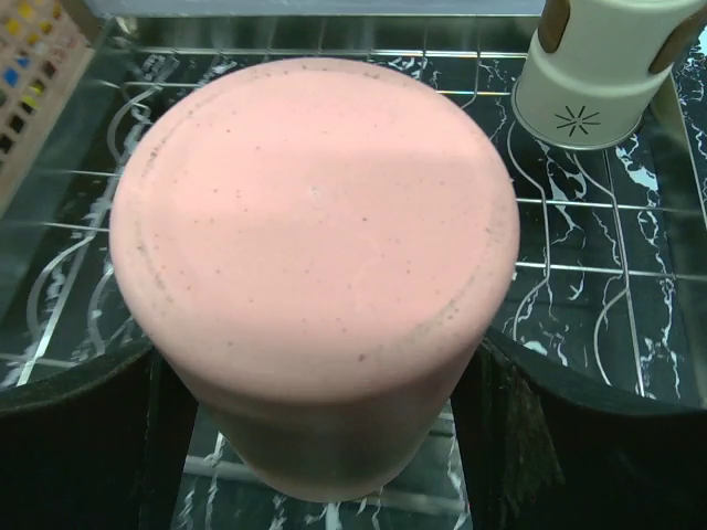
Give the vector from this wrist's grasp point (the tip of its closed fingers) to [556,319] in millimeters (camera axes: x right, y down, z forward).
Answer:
(130, 14, 111)

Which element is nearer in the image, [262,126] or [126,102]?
[262,126]

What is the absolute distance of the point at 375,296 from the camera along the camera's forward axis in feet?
0.218

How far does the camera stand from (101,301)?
0.974ft

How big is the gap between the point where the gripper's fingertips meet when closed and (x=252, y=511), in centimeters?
14.8

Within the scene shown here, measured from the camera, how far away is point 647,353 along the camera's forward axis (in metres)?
0.246

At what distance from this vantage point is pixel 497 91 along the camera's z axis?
1.129ft

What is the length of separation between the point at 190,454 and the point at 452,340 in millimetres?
231

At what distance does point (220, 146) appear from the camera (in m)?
0.080

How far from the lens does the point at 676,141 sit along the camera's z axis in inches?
12.03

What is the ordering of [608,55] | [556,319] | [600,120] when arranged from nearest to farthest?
[608,55] → [600,120] → [556,319]

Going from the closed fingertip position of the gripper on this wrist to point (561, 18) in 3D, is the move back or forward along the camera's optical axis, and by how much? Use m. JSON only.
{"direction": "forward", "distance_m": 0.057}

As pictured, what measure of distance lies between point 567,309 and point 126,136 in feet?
1.193

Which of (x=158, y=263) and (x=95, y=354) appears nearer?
(x=158, y=263)

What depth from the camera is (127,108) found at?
37.8 cm

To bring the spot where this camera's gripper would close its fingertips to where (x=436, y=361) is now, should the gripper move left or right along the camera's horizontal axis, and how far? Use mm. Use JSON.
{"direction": "right", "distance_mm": 21}

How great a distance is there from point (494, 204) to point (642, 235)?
26.0 cm

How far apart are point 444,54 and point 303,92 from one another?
1.080 ft

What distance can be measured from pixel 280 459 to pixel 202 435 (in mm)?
174

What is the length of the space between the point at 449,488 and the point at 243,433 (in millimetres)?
175

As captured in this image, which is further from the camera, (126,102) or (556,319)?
(126,102)

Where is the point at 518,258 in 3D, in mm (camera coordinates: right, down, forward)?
(106, -7, 281)

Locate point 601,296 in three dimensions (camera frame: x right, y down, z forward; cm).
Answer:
(15.1, 1.7, 26.3)

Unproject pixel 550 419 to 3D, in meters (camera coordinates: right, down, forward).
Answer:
(0.034, 0.026, 0.074)

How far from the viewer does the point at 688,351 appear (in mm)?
244

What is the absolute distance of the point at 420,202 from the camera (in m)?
0.074

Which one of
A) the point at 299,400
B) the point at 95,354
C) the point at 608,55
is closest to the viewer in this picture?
the point at 299,400
